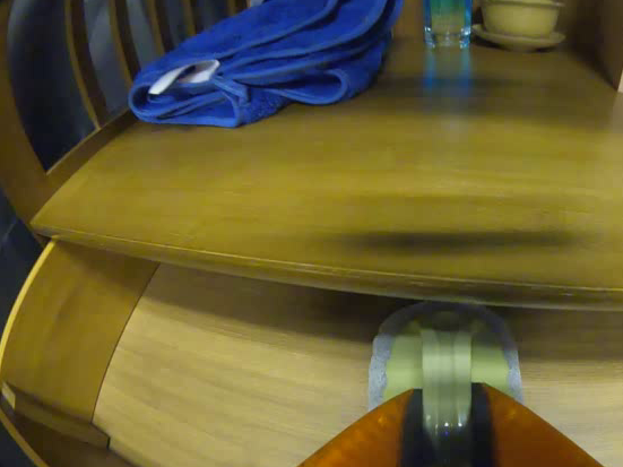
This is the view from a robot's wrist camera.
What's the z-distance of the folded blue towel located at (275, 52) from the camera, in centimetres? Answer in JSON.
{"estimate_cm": 19.3}
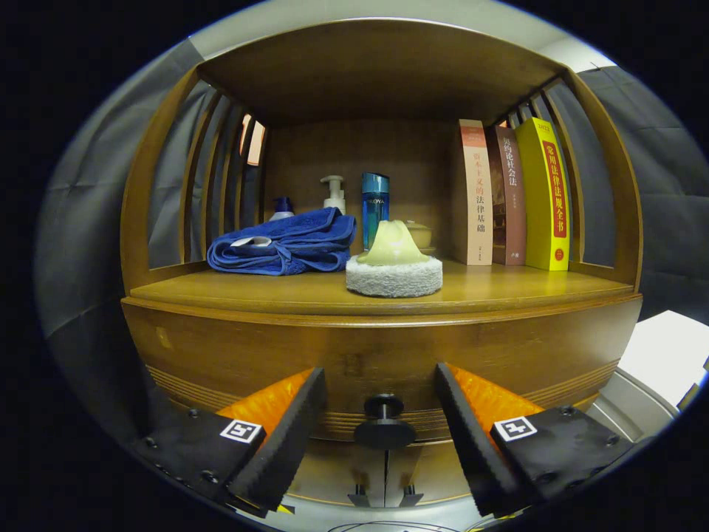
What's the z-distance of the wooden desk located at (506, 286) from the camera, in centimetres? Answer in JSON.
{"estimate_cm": 18.1}
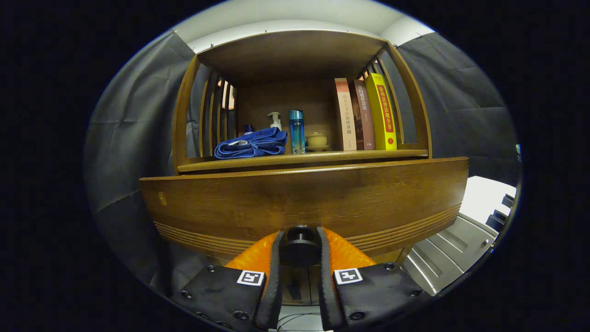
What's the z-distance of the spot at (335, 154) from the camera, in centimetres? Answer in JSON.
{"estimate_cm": 24.6}
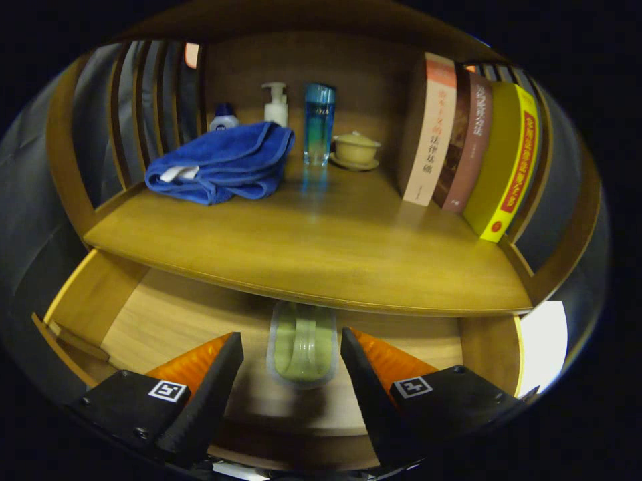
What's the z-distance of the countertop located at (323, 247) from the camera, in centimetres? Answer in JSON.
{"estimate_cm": 19.1}
